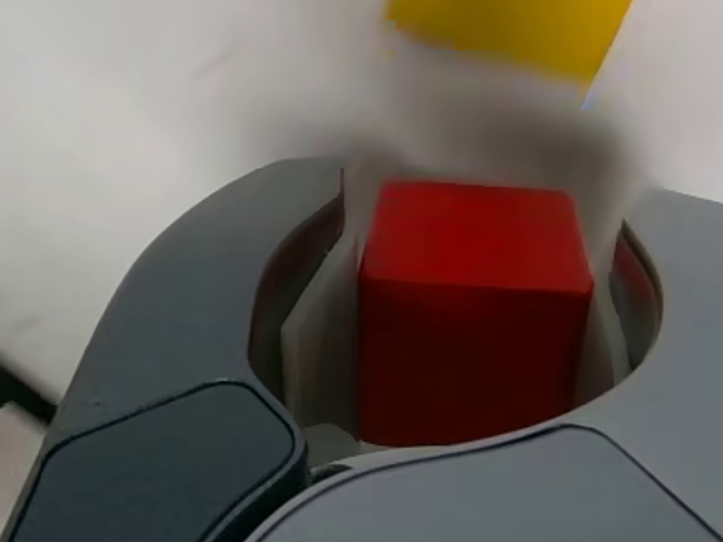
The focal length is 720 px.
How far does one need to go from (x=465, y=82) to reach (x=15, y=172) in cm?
11.9

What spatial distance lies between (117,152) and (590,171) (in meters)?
0.116

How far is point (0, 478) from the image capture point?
26.2 centimetres

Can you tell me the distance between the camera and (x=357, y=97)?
0.166 meters

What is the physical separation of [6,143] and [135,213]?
0.122 ft

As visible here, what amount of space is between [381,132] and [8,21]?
91 mm

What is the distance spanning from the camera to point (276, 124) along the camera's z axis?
17.2cm

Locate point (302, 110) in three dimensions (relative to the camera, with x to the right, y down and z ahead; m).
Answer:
(-0.014, -0.038, 0.169)

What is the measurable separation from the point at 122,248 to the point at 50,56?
0.055 meters

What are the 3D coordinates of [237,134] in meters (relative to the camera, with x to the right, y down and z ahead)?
(-0.030, -0.033, 0.174)

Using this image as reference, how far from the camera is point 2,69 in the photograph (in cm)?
17.0

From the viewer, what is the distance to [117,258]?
0.655 feet

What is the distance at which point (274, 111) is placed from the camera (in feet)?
0.558

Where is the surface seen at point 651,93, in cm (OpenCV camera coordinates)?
(6.3, -3.9, 15.9)

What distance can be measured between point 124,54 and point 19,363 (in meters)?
0.116

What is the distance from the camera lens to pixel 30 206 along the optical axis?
0.192 metres

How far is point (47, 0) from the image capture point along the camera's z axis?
0.160m

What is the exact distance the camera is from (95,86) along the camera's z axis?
0.171 m
